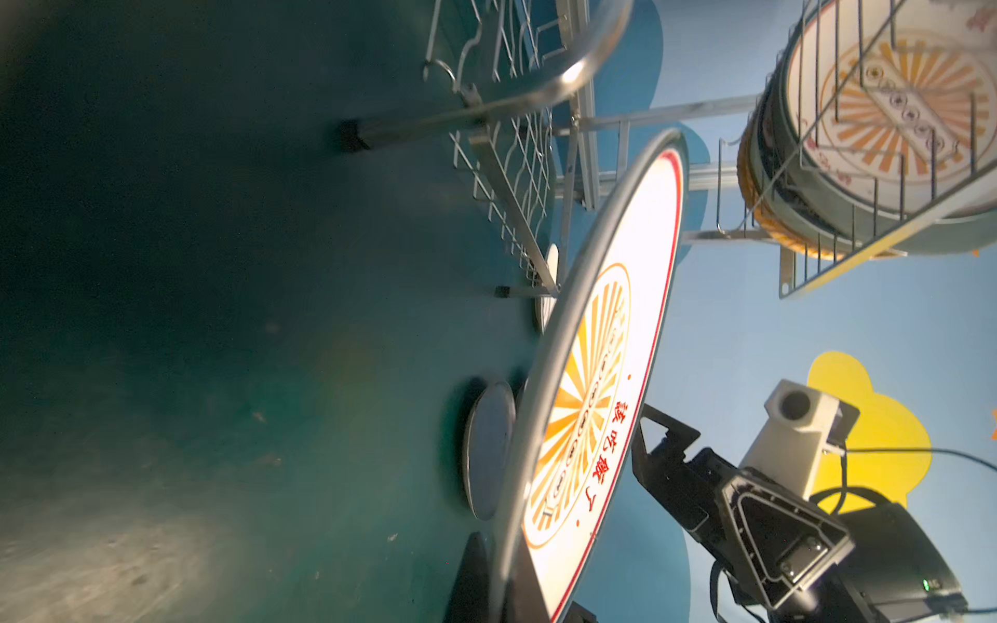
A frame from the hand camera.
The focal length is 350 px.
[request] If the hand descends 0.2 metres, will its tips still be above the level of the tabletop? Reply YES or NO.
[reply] NO.
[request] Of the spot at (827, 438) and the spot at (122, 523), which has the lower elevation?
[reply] spot at (122, 523)
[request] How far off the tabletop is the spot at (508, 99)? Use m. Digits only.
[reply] 0.096
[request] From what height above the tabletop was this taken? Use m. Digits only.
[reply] 0.152
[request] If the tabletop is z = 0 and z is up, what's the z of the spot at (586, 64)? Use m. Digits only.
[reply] 0.128
